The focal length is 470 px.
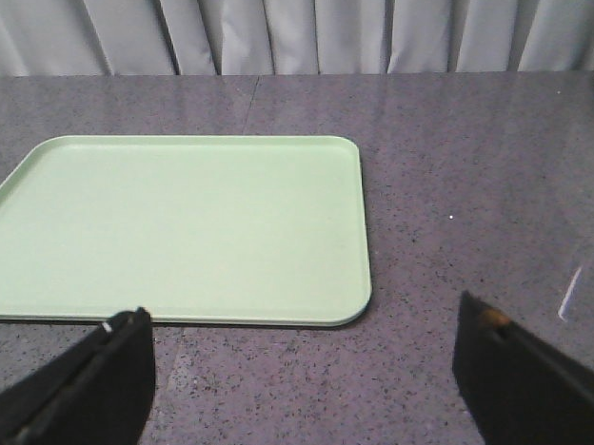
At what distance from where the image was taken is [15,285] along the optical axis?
398 millimetres

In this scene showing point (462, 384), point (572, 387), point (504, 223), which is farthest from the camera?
point (504, 223)

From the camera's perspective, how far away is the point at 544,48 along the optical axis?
66.9 centimetres

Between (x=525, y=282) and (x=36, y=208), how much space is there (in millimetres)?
461

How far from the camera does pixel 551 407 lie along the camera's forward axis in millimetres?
77

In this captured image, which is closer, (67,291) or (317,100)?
(67,291)

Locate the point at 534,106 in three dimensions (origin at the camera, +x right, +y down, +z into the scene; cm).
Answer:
(30.5, -14.9, 60.8)

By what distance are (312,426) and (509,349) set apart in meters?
0.240

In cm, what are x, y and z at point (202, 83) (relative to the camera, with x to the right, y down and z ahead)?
(-14.2, -21.0, 70.1)

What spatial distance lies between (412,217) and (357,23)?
1.160 ft

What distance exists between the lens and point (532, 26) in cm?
65.2

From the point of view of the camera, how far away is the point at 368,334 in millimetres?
354

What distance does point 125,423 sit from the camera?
101 millimetres

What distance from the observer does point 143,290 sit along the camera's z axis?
389 mm

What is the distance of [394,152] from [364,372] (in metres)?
0.287

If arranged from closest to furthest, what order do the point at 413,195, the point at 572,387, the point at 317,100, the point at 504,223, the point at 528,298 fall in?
1. the point at 572,387
2. the point at 528,298
3. the point at 504,223
4. the point at 413,195
5. the point at 317,100

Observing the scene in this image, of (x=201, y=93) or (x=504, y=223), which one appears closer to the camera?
(x=504, y=223)

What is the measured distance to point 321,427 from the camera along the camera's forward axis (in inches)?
11.94

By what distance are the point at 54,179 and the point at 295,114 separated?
0.299m

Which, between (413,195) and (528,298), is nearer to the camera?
(528,298)

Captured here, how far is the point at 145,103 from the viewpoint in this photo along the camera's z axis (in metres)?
0.657

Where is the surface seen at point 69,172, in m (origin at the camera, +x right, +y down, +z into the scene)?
(-0.252, -0.055, 0.520)

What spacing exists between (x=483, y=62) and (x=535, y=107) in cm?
12.4
